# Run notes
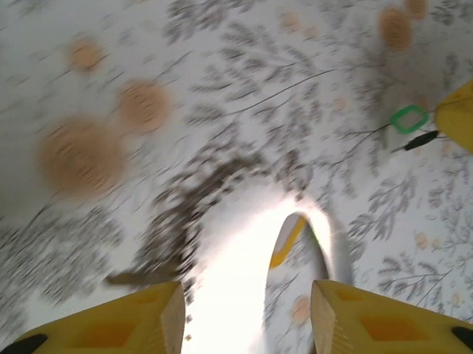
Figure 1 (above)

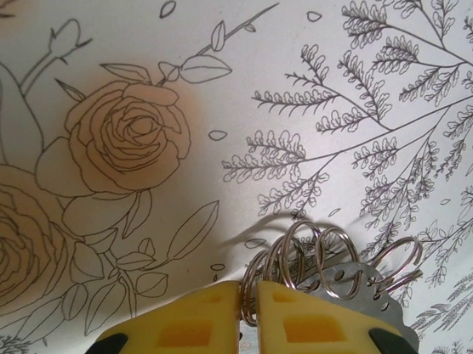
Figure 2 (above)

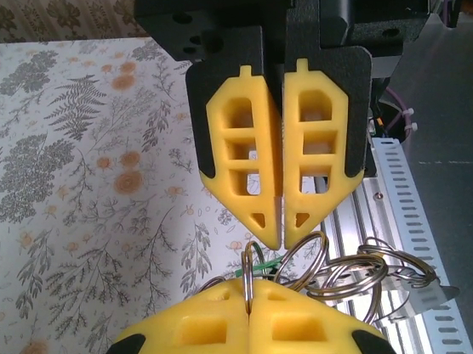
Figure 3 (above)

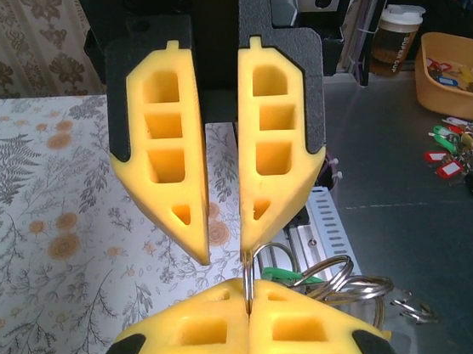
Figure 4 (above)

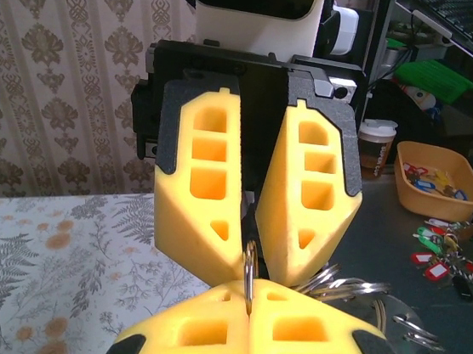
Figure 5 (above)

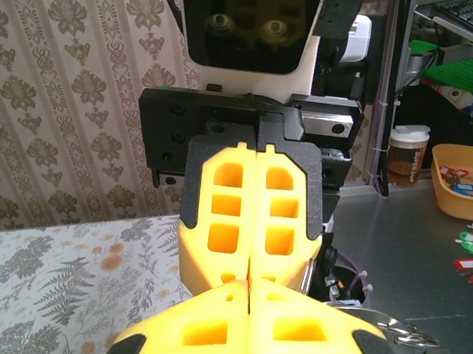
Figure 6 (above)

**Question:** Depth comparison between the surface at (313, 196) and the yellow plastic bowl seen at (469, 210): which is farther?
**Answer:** The yellow plastic bowl seen at (469, 210) is the more distant one.

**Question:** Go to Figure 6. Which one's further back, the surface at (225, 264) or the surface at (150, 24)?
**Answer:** Looks like the surface at (150, 24).

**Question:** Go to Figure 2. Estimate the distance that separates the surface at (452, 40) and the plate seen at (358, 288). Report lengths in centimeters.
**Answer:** Straight line: 9.0 cm.

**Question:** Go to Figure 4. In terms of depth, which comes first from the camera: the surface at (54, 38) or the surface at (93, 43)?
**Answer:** Pretty sure it's the surface at (93, 43).

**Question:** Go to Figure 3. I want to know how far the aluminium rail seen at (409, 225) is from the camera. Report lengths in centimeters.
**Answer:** Roughly 40.2 cm.

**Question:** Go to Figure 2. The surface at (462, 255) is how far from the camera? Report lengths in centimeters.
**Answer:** Roughly 15.7 cm.

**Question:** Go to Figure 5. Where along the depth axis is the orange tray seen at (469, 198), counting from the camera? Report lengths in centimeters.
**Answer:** Roughly 71.6 cm.

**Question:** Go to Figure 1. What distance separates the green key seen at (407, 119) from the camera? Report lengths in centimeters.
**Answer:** That's 27.2 cm.

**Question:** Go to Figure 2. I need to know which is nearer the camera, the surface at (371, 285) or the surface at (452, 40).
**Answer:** The surface at (452, 40), it seems.

